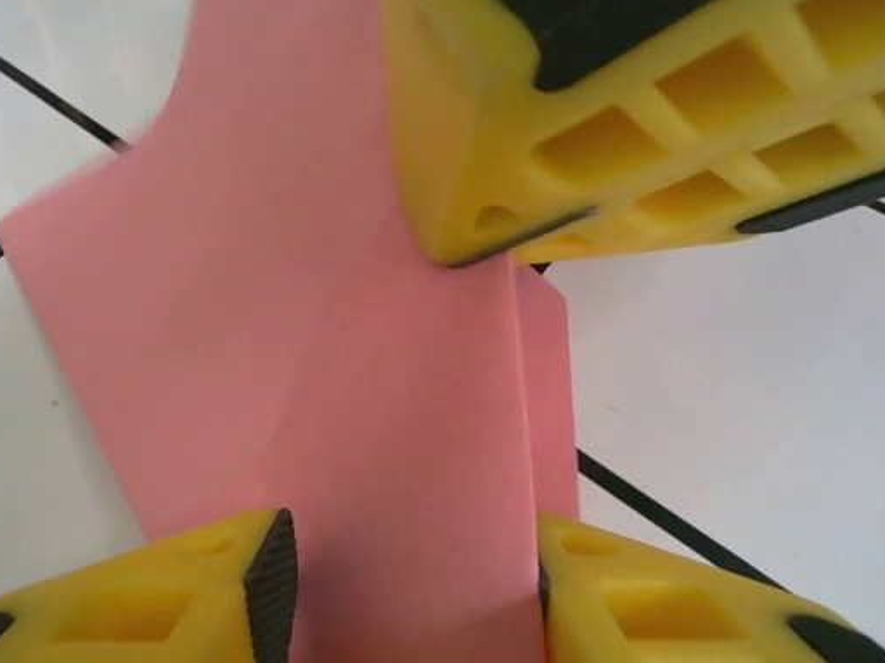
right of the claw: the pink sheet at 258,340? no
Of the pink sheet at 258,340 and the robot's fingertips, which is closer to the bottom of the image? the robot's fingertips
